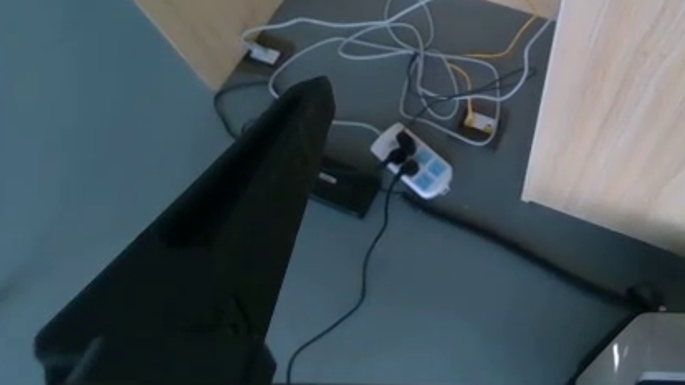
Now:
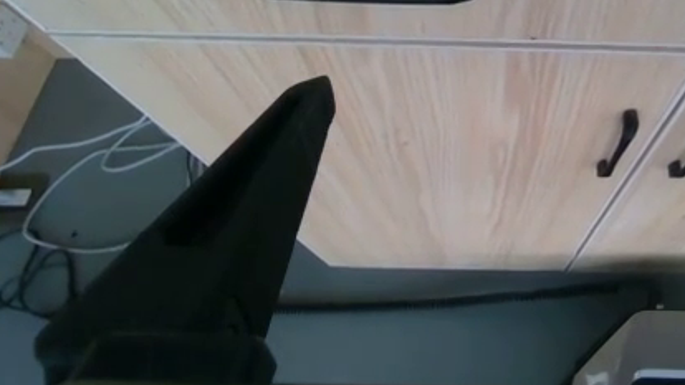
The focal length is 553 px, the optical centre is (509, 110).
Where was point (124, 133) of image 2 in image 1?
[366, 27]
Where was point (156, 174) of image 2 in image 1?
[384, 71]
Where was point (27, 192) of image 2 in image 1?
[276, 53]
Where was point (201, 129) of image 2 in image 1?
[593, 16]
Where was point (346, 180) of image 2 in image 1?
[654, 109]
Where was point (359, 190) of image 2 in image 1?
[653, 124]
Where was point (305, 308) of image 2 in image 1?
[486, 228]
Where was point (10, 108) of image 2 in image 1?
out of view
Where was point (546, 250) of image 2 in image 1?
out of view
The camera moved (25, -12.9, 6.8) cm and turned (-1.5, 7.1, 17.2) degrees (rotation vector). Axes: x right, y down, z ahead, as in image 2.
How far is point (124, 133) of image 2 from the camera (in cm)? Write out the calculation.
Match in image 1: (366, 27)
Lens distortion: small
With the camera's turn undone = (366, 27) rotated by (1.5, -7.1, -17.2) degrees = (269, 67)
Disparity in x = 269 - 124 = 145 px
Pixels from centre = 269 - 509 = -240 px
Depth = (focal length · move right - pixels from centre · move ahead) / disparity = (553 · 25 - (-240) · 6.8) / 145 = (13825 - (-1632)) / 145 = 15457 / 145 = 106.6 cm
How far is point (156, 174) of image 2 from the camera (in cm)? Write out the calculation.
Match in image 1: (384, 71)
Lens distortion: small
With the camera's turn undone = (384, 71) rotated by (1.5, -7.1, -17.2) degrees = (302, 106)
Disparity in x = 302 - 156 = 146 px
Pixels from centre = 302 - 509 = -207 px
Depth = (focal length · move right - pixels from centre · move ahead) / disparity = (553 · 25 - (-207) · 6.8) / 146 = (13825 - (-1407.6)) / 146 = 15232.6 / 146 = 104.3 cm
